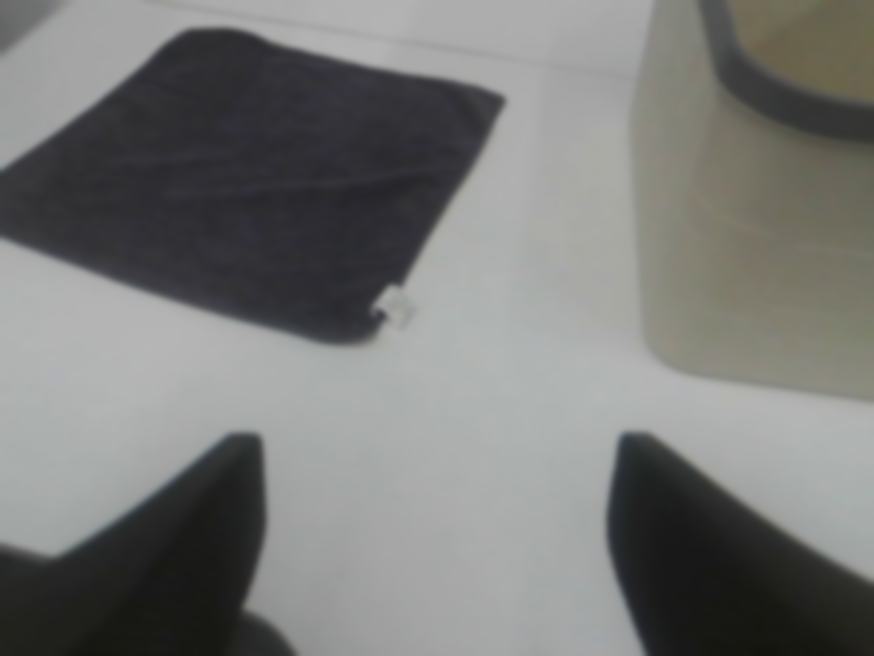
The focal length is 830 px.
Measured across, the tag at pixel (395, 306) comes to 2 cm.
